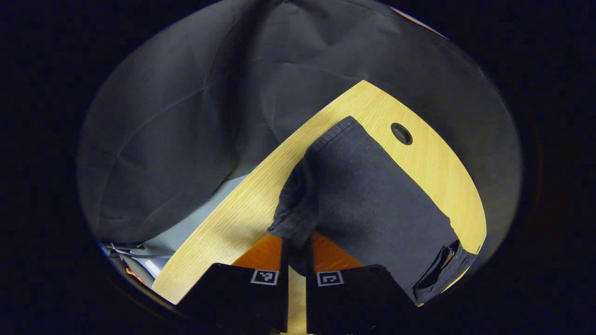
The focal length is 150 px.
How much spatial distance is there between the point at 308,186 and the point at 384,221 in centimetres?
8.1

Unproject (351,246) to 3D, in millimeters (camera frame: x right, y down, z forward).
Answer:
(45, 71, 105)

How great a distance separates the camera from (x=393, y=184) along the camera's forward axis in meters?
0.129

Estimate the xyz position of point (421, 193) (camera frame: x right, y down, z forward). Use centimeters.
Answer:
(14.3, 2.9, 12.6)

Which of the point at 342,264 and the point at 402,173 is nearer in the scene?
the point at 342,264

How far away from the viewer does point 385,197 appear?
12.3 cm

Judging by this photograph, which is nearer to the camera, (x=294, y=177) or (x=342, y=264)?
(x=342, y=264)

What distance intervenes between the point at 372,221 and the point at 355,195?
0.032m

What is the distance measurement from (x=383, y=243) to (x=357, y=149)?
0.108 metres

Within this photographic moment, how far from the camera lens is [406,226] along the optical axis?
11.1cm

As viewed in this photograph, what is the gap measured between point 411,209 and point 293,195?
0.126 metres

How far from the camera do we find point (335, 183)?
0.126m

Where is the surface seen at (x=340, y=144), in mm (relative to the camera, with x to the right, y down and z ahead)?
(42, -30, 143)

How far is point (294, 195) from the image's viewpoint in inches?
4.51

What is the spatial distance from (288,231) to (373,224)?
7.5 centimetres

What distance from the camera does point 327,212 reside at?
0.118 metres

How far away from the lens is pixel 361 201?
0.120 metres

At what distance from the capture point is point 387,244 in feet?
0.342

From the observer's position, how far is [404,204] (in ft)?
0.398

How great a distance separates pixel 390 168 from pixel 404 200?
43 millimetres
